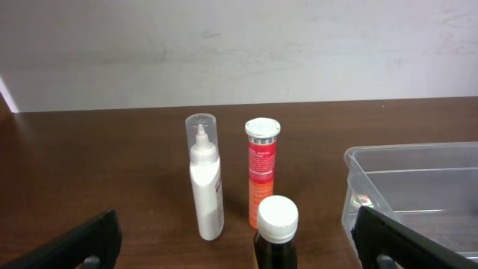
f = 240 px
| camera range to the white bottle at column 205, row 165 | 24.4 cm |
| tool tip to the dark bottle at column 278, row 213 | 8.8 cm |
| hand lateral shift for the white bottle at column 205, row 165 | left 3.4 cm |
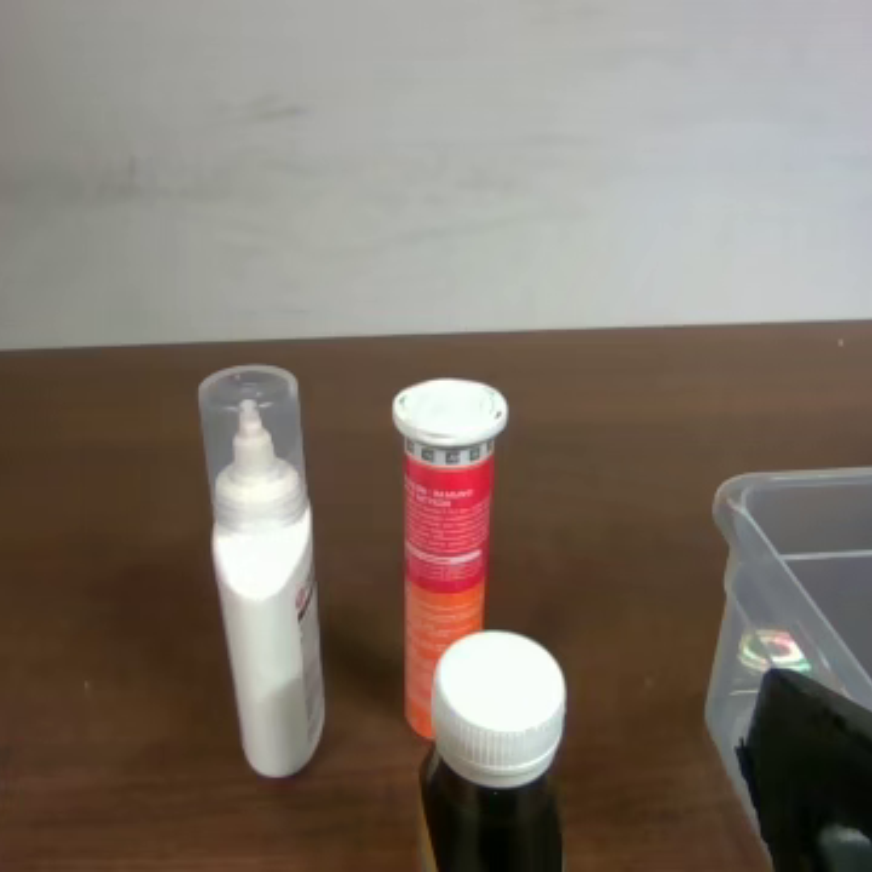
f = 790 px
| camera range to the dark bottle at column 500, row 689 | 17.5 cm |
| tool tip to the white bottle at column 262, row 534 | 15.2 cm |
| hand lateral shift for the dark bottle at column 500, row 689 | right 2.9 cm |
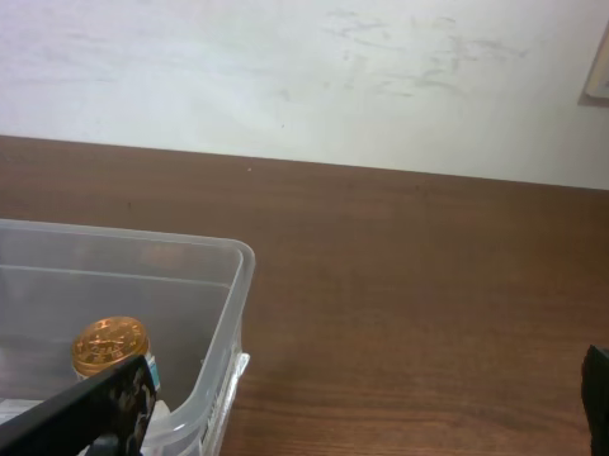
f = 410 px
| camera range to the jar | 23.7 cm |
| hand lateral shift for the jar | left 13.8 cm |
